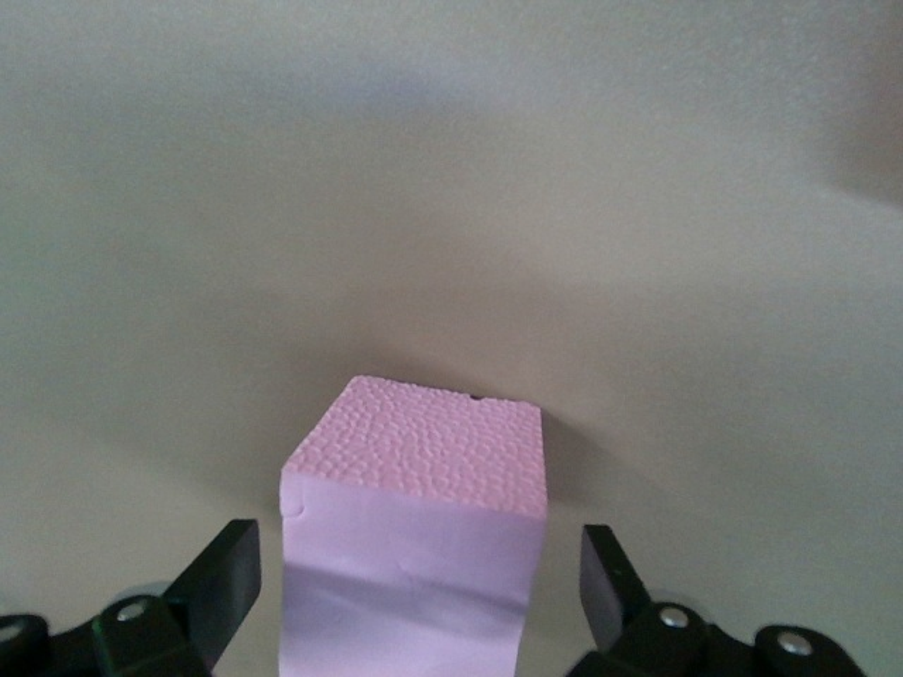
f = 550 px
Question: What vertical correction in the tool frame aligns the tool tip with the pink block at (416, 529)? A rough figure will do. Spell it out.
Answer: Three centimetres up.

